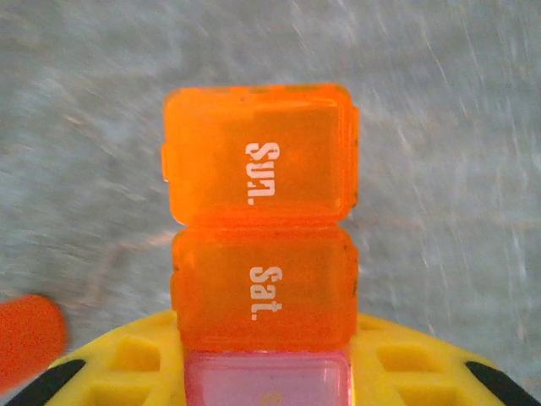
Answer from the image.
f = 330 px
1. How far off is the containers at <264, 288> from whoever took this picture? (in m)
From where the picture was taken, the containers at <264, 288> is about 0.07 metres away.
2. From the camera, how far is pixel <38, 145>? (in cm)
Pixel <38, 145> has a depth from the camera of 23 centimetres.
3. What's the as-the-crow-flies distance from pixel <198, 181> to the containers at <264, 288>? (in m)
The estimated distance from the containers at <264, 288> to pixel <198, 181> is 0.03 metres.
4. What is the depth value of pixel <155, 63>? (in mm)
Seen from the camera, pixel <155, 63> lies at a depth of 212 millimetres.
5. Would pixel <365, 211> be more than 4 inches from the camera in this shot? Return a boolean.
True
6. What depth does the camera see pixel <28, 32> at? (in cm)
The distance between the lens and pixel <28, 32> is 24 centimetres.
